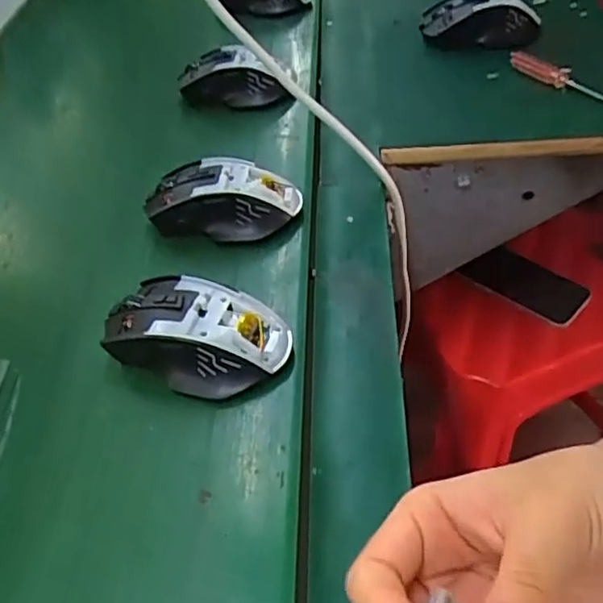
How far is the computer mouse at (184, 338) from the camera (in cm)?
38.4
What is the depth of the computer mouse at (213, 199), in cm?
47.1
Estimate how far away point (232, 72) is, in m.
0.575
